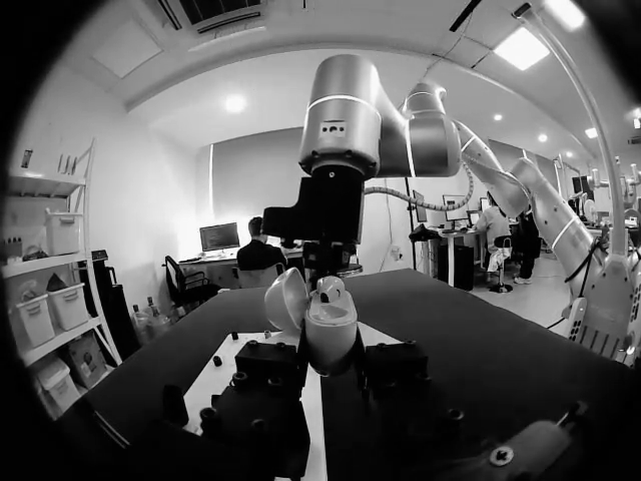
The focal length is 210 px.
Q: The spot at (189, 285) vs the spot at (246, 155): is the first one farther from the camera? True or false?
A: false
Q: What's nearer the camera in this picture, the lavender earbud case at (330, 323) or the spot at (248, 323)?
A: the lavender earbud case at (330, 323)
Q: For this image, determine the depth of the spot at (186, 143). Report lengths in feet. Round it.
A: 8ft
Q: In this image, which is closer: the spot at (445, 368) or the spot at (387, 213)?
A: the spot at (445, 368)
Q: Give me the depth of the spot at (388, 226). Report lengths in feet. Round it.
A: 10ft
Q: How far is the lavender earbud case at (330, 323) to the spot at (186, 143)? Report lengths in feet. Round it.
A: 12ft
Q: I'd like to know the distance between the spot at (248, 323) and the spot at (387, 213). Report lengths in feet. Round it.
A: 9ft
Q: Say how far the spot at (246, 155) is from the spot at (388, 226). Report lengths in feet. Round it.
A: 8ft
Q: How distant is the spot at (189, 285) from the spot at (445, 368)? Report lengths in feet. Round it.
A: 9ft
